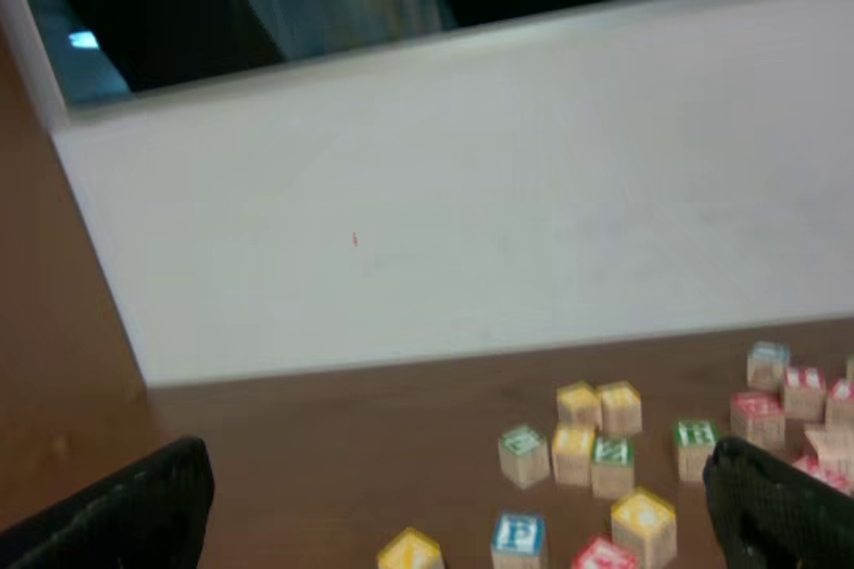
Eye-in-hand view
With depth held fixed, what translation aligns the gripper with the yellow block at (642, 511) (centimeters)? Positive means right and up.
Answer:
+12.0, -20.1
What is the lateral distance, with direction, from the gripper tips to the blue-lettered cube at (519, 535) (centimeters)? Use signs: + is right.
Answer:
+4.1
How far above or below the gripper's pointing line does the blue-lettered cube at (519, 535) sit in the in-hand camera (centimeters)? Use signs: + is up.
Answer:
-21.2
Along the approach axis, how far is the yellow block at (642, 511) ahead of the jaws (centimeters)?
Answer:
15.9
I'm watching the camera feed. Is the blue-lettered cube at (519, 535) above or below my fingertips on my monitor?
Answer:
below
